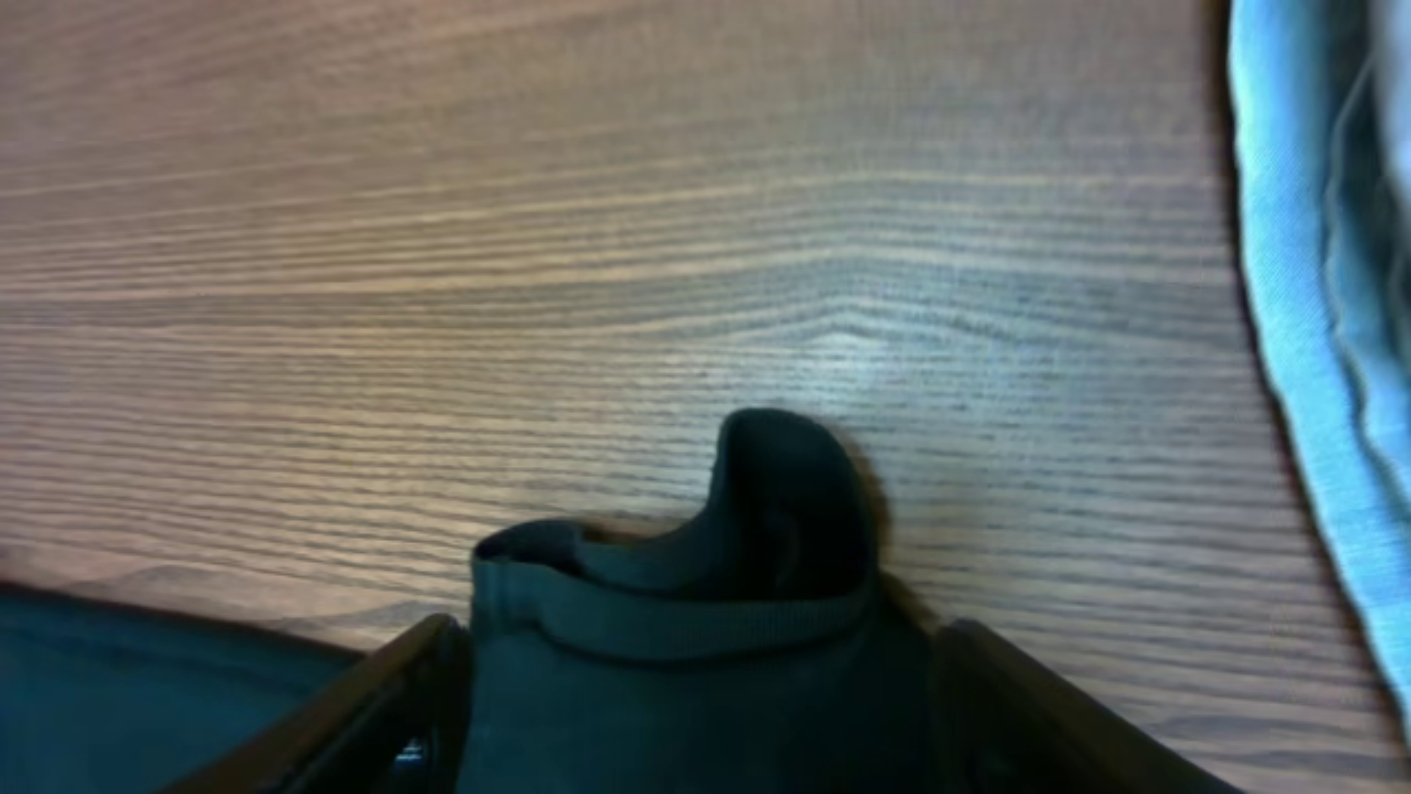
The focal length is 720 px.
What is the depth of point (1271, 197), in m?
0.150
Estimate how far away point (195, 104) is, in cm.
25.8
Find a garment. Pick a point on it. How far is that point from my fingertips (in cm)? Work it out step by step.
Where the fingertips would meet: pixel (697, 656), depth ≈ 9.5 cm
Garment: pixel (702, 653), depth ≈ 17.6 cm
Ahead = object depth - fingertip depth = 17.6 - 9.5 = 8.1 cm
Right of the fingertips ≈ 0.1 cm
Down from the fingertips ≈ 2.9 cm
Total distance = √(ahead² + right² + down²) = √(8.1² + 0.1² + 2.9²) = 8.6 cm
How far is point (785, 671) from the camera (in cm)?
17.2
